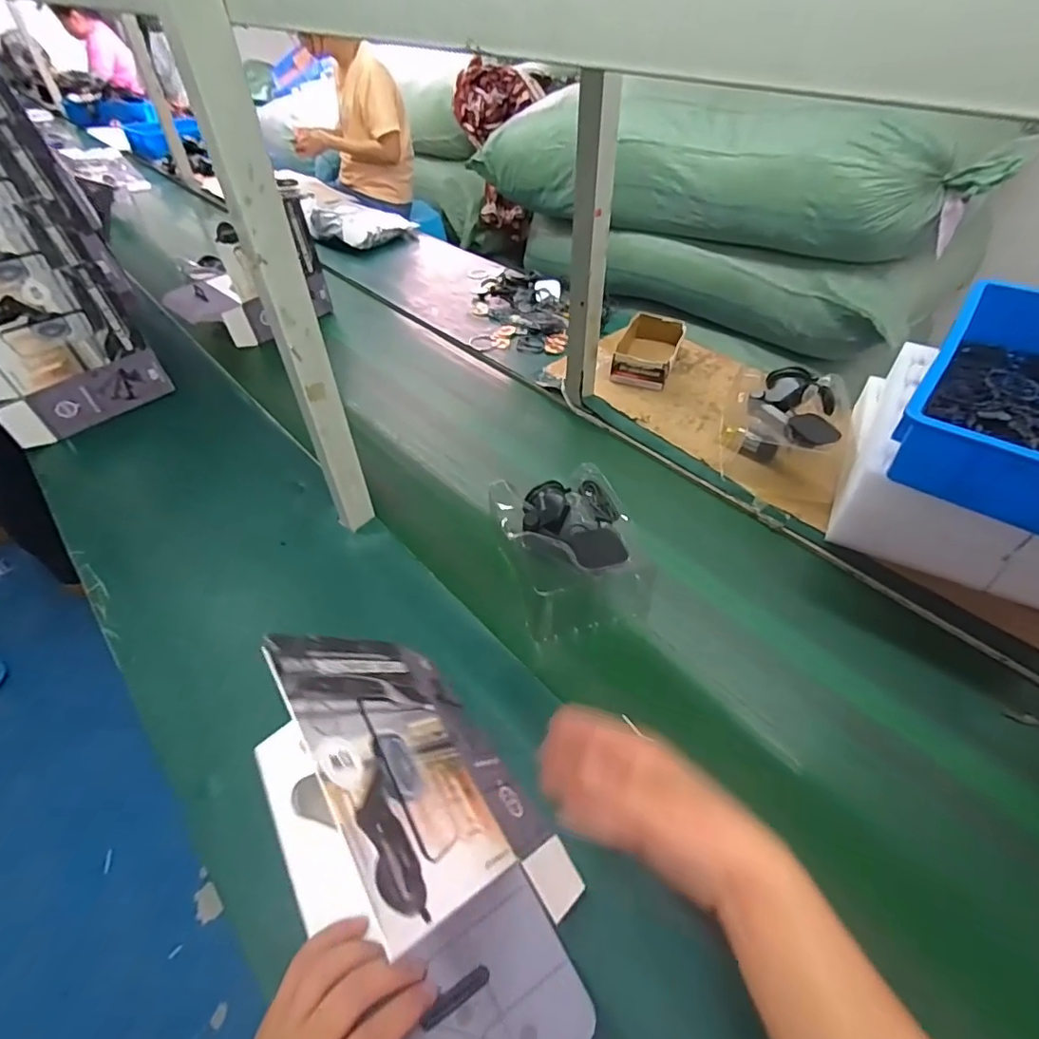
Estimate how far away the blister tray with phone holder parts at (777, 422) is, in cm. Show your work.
Endpoints: (724, 415), (848, 415)
True size ≈ 18.6 cm
Size in pixels = 848 - 724 = 124 px
Focal length ≈ 540 px
Distance = focal length · true size / size in pixels = 540 · 18.6 / 124 = 81.0 cm
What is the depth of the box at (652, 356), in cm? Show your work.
Endpoints: (660, 316), (634, 386)
True size ≈ 14.1 cm
Size in pixels = √((660 - 634)² + (386 - 316)²) = 75 px
Distance = focal length · true size / size in pixels = 540 · 14.1 / 75 = 101.5 cm
